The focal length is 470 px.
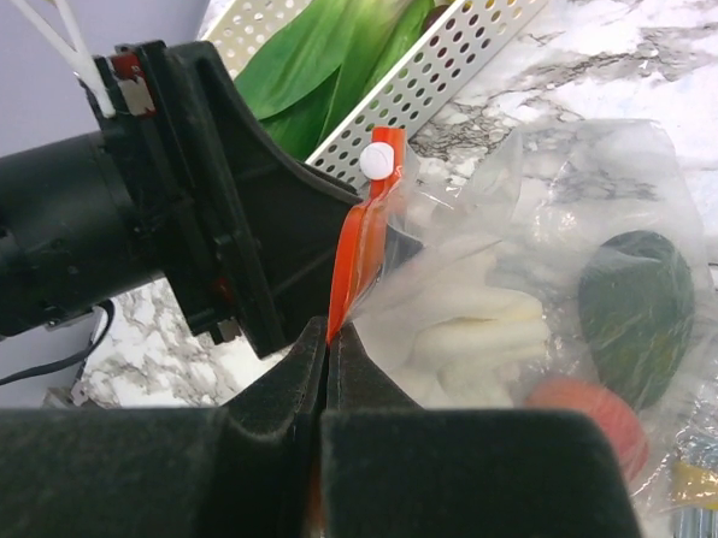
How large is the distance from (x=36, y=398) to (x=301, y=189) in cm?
66.0

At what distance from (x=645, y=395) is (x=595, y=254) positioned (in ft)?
0.306

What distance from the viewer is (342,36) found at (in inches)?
13.14

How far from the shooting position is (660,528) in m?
0.275

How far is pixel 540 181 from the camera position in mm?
344

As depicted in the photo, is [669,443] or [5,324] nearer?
[5,324]

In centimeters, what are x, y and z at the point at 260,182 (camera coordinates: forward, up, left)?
(15.3, 2.8, 3.2)

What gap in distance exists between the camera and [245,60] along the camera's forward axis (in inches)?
19.11

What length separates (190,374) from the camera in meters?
0.500

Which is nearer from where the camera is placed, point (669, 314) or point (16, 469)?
point (16, 469)

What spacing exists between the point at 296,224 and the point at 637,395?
0.821 feet

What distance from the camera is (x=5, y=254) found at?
0.138 meters

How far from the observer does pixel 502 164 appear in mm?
358

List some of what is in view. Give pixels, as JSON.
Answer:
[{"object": "white slider", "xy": [377, 159]}, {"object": "orange-red zipper", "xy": [355, 258]}]

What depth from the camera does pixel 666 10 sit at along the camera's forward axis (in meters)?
0.320

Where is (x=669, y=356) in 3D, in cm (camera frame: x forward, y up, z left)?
(28.5, -5.3, -18.7)

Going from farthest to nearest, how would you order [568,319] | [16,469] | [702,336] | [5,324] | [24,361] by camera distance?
[24,361] → [568,319] → [702,336] → [5,324] → [16,469]

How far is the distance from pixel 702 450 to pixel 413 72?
0.984 feet
